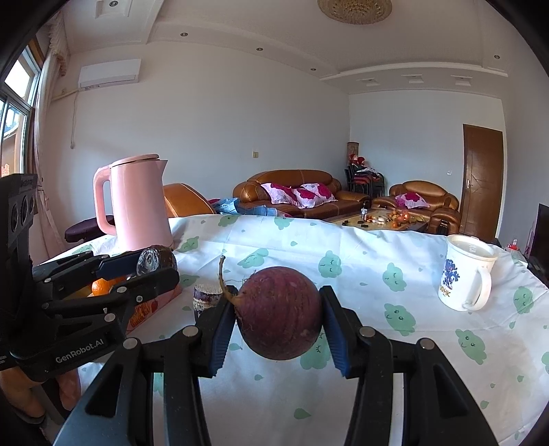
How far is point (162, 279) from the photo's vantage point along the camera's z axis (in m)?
0.134

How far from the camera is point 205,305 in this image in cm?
23.4

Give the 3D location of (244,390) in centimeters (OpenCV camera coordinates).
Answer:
(-2.9, 13.9, 15.0)

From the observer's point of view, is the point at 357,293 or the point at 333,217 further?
the point at 333,217

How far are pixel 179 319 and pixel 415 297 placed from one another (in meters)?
0.346

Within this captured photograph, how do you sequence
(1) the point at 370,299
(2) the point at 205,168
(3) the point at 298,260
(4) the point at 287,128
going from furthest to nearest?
(4) the point at 287,128, (2) the point at 205,168, (3) the point at 298,260, (1) the point at 370,299

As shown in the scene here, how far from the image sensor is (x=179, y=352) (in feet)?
0.200

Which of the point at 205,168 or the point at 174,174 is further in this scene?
the point at 205,168

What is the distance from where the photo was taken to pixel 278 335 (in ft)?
0.282

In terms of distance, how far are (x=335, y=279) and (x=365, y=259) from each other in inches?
3.04

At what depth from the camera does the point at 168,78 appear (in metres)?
1.822

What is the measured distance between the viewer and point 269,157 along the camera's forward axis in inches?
121.96

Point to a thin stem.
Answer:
(224, 289)

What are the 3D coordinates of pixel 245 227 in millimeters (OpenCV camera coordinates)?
(-72, -20, 469)

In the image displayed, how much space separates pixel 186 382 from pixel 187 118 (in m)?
2.846

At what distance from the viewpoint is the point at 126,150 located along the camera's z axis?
5.930 feet

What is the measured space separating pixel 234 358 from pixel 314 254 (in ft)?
0.854

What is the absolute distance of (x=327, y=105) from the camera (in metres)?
3.614
